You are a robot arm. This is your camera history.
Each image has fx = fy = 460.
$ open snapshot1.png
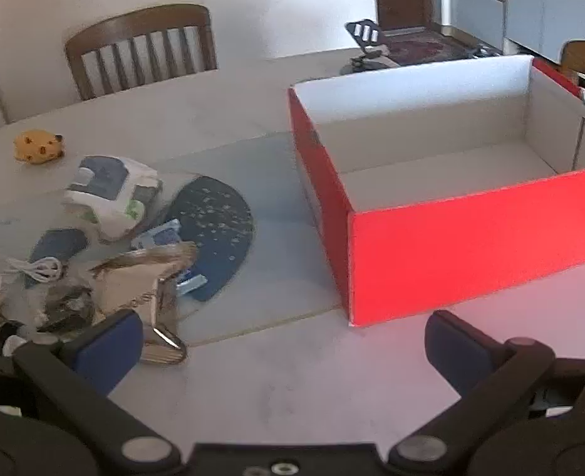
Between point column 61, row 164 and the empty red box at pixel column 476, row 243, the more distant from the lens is point column 61, row 164.
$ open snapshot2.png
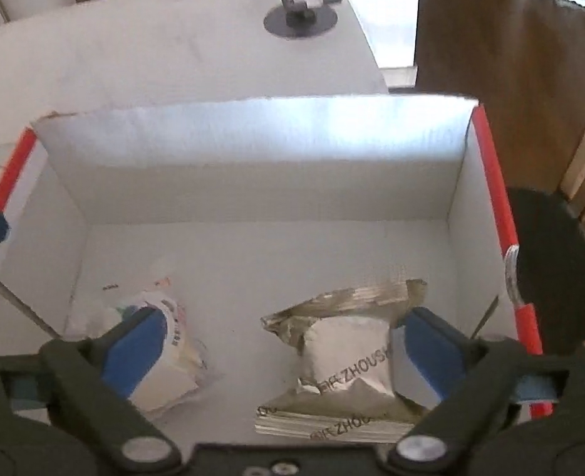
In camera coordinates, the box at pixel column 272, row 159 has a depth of 28.6 centimeters.
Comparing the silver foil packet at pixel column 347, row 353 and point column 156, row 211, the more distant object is point column 156, row 211.
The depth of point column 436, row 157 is 27.3 centimeters.
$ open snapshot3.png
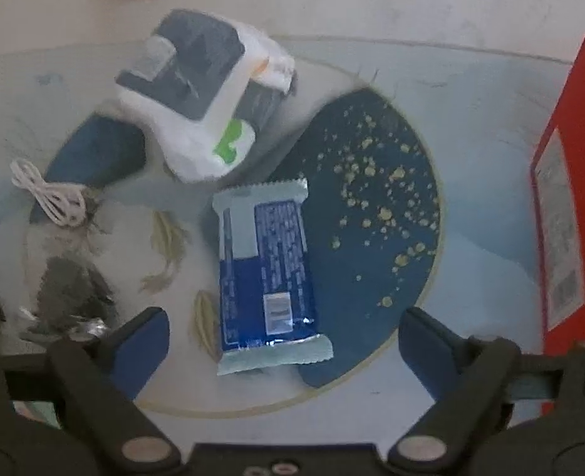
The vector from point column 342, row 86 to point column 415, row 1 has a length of 13.4 centimeters.
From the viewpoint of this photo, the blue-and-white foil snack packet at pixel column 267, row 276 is 21.7 centimeters away.
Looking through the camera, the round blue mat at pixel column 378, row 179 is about 26.0 centimeters away.
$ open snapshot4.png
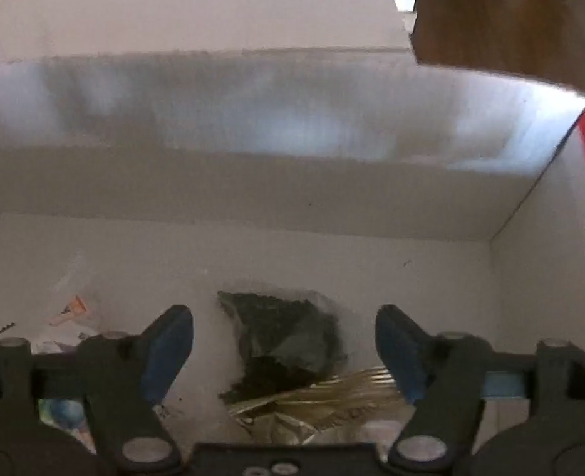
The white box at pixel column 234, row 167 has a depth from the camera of 18.6 centimeters.
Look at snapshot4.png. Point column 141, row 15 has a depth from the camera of 31.0 centimeters.
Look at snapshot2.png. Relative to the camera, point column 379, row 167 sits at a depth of 28.5 centimeters.
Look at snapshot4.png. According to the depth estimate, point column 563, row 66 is 133.4 centimeters from the camera.
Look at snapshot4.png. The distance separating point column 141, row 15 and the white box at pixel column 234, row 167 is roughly 20.5 centimeters.
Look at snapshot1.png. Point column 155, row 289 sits 33.4 centimeters from the camera.
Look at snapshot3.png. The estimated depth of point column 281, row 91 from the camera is 28.2 centimeters.
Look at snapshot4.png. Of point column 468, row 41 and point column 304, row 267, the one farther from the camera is point column 468, row 41.
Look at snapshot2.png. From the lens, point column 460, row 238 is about 28.1 centimeters away.
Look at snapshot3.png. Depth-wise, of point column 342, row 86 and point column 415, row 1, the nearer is point column 342, row 86.
